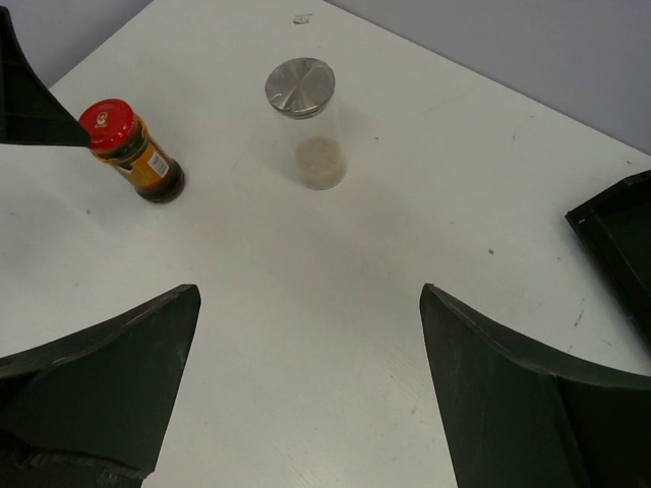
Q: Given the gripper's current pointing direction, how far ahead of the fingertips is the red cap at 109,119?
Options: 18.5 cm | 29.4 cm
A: 29.4 cm
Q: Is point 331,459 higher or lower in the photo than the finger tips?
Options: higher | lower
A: lower
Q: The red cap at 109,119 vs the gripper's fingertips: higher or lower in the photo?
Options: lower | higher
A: higher
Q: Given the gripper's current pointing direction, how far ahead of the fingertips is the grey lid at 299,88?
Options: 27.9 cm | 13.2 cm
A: 27.9 cm
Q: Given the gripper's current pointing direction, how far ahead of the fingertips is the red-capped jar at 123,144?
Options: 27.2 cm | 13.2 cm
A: 27.2 cm
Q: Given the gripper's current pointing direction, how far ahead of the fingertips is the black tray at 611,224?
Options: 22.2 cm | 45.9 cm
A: 22.2 cm
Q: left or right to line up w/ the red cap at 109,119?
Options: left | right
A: left
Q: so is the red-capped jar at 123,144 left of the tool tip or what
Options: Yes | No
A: Yes
